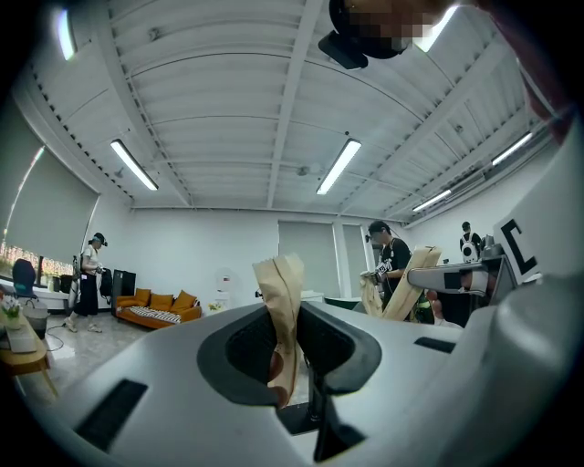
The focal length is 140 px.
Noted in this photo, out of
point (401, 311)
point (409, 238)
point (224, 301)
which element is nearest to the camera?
point (401, 311)

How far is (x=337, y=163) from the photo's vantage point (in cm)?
163.3

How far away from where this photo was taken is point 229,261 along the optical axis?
2.609 meters

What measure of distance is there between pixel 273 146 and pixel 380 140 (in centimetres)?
153.0

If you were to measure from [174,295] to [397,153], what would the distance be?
4.676m

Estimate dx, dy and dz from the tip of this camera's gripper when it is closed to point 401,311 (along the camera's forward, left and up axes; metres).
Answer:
(0.037, -0.156, -0.060)

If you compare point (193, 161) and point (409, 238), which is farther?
point (409, 238)

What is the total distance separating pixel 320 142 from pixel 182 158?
2.062 meters

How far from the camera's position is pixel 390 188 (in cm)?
255.5

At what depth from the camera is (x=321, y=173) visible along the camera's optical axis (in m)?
2.047

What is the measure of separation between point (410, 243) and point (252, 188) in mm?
5198

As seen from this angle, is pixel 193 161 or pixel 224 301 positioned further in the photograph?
pixel 224 301

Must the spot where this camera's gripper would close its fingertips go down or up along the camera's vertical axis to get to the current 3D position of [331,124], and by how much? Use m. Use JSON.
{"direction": "up", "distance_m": 1.375}

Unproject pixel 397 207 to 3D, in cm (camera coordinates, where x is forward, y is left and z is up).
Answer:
(317.0, -302.4, 69.6)

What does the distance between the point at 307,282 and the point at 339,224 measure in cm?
170.4

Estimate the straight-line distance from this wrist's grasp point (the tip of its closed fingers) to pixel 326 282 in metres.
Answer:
3.229

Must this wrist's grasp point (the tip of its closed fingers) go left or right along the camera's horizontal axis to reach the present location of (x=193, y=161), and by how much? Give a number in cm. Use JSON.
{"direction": "left", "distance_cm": 148.3}

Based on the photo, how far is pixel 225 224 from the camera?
2.833 meters

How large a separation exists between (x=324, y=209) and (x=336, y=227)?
1.963 feet

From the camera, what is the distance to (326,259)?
319.1cm

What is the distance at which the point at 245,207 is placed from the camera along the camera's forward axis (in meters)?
2.886

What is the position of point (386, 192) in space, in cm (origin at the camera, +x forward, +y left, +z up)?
(273.5, -230.1, 93.0)

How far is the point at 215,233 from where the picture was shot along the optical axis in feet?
8.938

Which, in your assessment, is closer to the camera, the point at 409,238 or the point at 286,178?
the point at 286,178

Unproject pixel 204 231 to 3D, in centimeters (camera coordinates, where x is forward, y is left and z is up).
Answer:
(267.7, 177.1, 3.0)

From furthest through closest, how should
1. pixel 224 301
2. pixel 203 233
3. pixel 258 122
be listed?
pixel 203 233 > pixel 224 301 > pixel 258 122

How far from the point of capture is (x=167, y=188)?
87.63 inches
